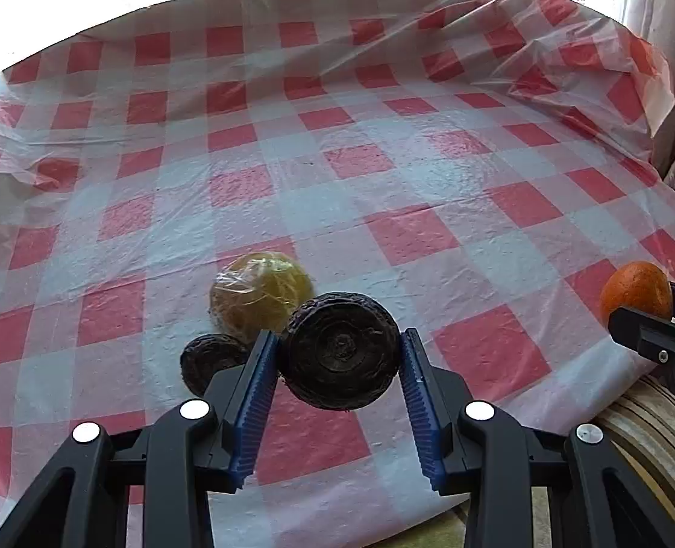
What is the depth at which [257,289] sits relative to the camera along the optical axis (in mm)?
200

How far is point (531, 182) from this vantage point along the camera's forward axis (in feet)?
1.027

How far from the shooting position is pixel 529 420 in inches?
6.61

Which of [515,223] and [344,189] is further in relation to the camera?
[344,189]

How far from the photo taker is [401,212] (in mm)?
288

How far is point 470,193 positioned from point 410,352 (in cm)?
23.2

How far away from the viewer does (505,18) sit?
431 mm

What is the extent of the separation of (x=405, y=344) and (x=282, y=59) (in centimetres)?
50.4

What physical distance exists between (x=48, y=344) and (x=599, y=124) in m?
0.614

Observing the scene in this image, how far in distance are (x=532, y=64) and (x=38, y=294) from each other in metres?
0.655

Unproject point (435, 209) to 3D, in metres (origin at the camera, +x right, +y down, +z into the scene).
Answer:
(0.079, -0.052, 0.289)

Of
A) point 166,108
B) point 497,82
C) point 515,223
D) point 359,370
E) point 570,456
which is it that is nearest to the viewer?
point 570,456

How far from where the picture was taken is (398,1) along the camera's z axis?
1.632ft

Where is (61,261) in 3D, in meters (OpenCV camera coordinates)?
(-0.249, -0.007, 0.268)

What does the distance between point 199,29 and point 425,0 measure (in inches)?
15.04

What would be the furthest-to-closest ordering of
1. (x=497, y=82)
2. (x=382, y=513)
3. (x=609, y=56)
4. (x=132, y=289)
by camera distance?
(x=497, y=82), (x=609, y=56), (x=132, y=289), (x=382, y=513)

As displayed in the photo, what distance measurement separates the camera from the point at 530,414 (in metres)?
0.170

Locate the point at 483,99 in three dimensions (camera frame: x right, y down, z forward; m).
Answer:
(0.211, -0.249, 0.463)

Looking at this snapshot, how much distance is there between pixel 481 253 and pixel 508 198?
0.081 metres

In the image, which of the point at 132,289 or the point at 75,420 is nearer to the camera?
the point at 75,420

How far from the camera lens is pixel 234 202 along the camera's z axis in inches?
12.10

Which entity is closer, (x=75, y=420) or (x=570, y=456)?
(x=570, y=456)

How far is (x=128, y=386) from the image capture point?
19.2 cm
